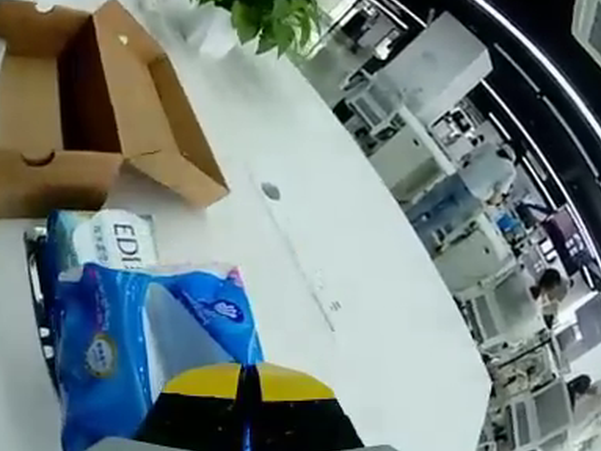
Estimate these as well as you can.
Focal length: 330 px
- please estimate depth for the spot at pixel (27,192)
- The photo places the spot at pixel (27,192) at a depth of 7.9 in.
- What's the camera depth reading for the spot at pixel (98,14)?
- The spot at pixel (98,14) has a depth from the camera of 13.0 in.
- Is the spot at pixel (482,74) located more distant from the camera compared to the spot at pixel (113,250)? Yes or no?
- yes
- From the camera's point of view, is the spot at pixel (207,291) or the spot at pixel (501,313) farther away?
- Depth comparison of the spot at pixel (501,313) and the spot at pixel (207,291): the farther is the spot at pixel (501,313).
